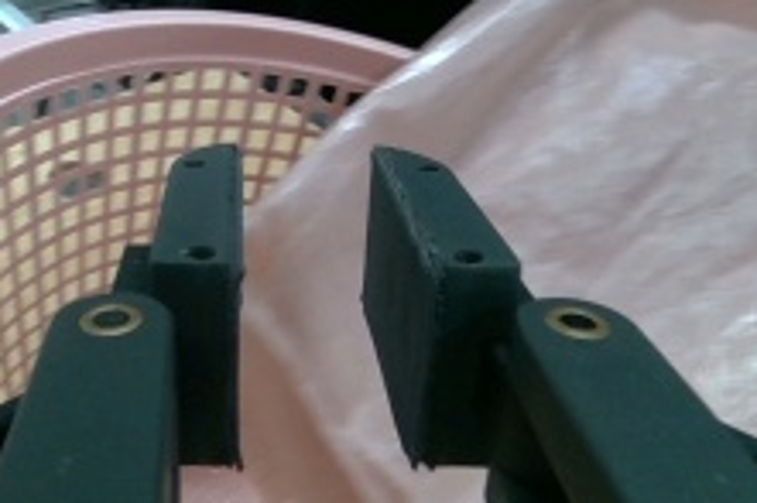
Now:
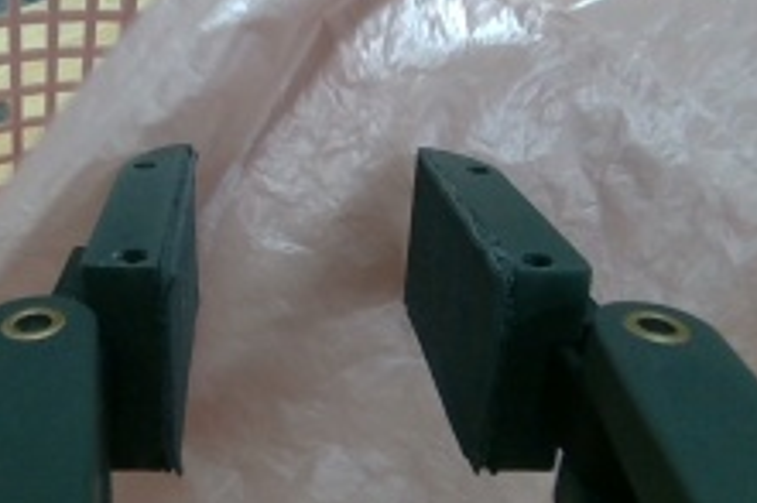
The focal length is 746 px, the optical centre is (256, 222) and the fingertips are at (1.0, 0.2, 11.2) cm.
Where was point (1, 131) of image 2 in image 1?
[96, 196]
